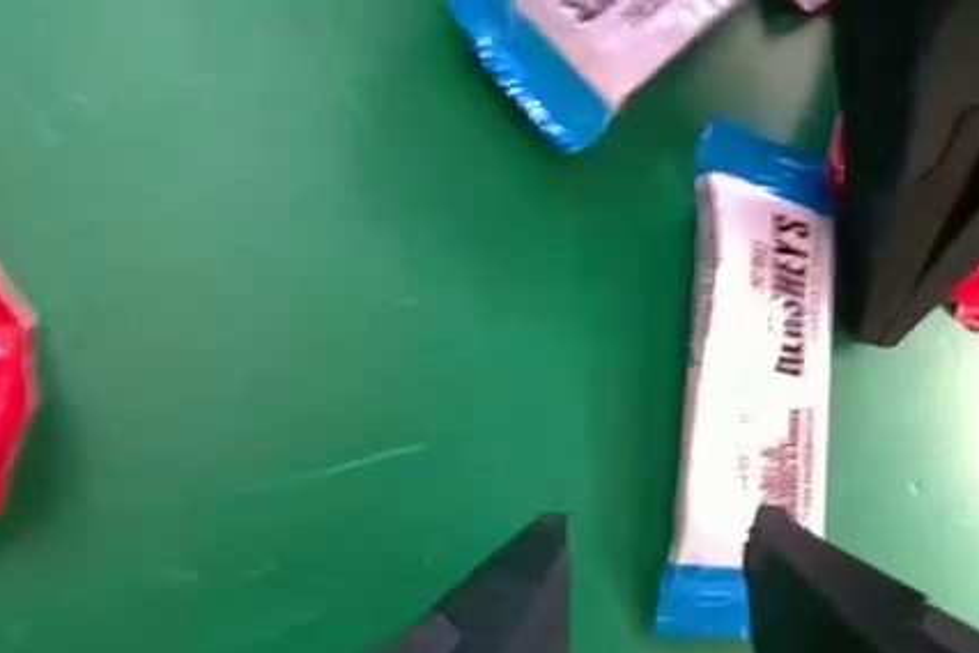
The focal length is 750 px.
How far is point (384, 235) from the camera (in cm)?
11.8
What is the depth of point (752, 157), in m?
0.14
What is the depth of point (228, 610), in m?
0.10
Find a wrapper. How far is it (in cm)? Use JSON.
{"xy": [754, 433], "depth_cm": 13.3}
